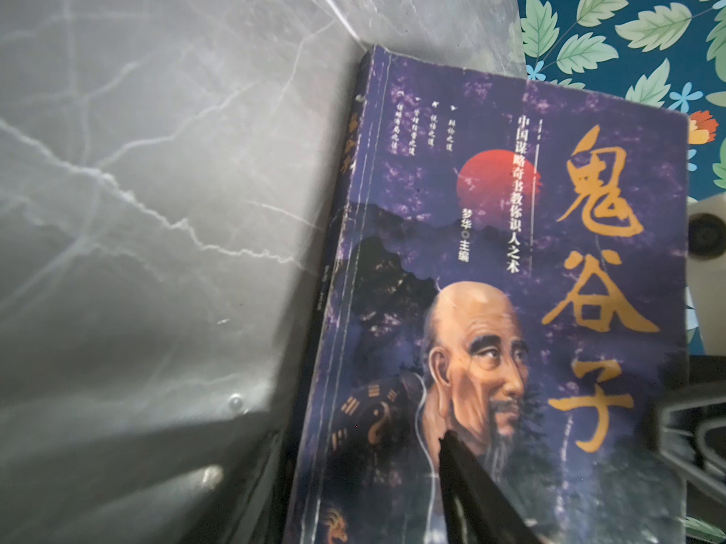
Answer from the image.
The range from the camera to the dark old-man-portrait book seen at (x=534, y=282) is 11.5 centimetres.
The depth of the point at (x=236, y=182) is 9.2 centimetres.
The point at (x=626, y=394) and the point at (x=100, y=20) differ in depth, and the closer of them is the point at (x=100, y=20).
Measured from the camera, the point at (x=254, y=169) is 9.7 centimetres away.
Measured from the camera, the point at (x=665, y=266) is 12.2 centimetres away.
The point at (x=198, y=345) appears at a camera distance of 8.2 centimetres.
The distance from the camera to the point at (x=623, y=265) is 12.0 centimetres.
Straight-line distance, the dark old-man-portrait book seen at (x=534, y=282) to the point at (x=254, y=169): 10.7 centimetres.
